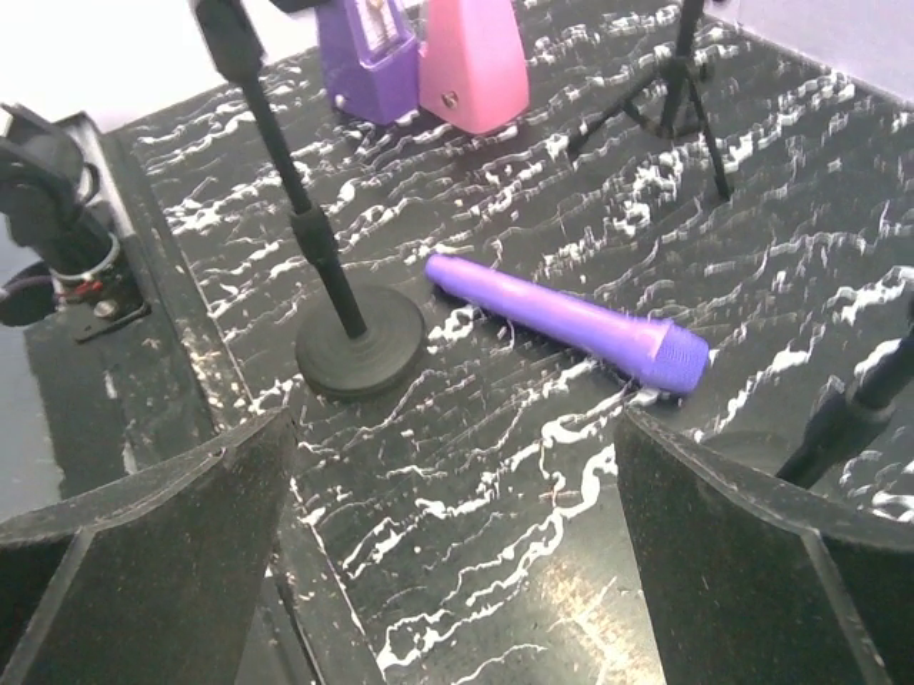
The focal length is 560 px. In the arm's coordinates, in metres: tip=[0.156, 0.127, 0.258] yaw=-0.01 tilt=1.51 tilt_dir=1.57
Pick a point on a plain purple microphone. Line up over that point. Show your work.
Plain purple microphone: pixel (659, 353)
Going straight down, the gripper lands at: (496, 617)
Error right in the image ≈ 0.119 m
Error up in the image ≈ 0.153 m
Image right, in the arm's axes = (cos(yaw), sin(yaw)) = (cos(-0.01), sin(-0.01)) = (1.000, -0.010)
Image up, in the arm's axes = (-sin(yaw), cos(yaw)) = (0.010, 1.000)
Move = error right * image right + error up * image up = 0.119 * (1.000, -0.010) + 0.153 * (0.010, 1.000) = (0.121, 0.152) m
Target = tip + move = (0.156, 0.127) + (0.121, 0.152) = (0.277, 0.279) m
Distance to move = sqrt(0.121^2 + 0.152^2) = 0.194 m
Lined up already (within 0.02 m)? 0.194 >= 0.02, so no
